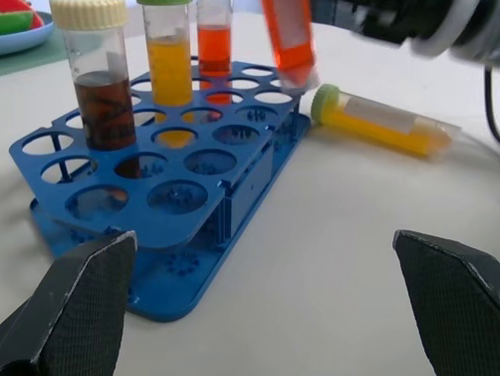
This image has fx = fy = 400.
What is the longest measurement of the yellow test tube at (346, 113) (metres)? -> 0.113 m.
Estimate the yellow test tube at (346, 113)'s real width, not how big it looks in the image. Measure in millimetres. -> 30 mm.
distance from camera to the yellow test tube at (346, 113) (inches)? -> 12.9 in.
